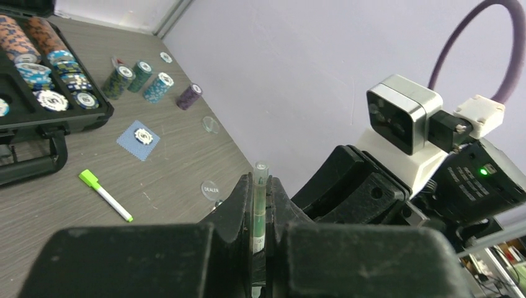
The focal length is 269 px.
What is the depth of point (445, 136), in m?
0.159
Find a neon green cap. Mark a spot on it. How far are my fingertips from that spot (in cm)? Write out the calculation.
Where the fingertips would meet: at (258, 182), depth ~ 14.9 cm
Neon green cap: at (89, 178), depth ~ 41.5 cm
Forward = object depth - fingertip depth = 41.5 - 14.9 = 26.6 cm
Right of the fingertips ~ -26.8 cm
Down from the fingertips ~ 2.6 cm
Total distance = sqrt(forward**2 + right**2 + down**2) = sqrt(26.6**2 + (-26.8)**2 + 2.6**2) = 37.8 cm
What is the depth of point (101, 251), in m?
0.032
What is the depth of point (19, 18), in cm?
43.0
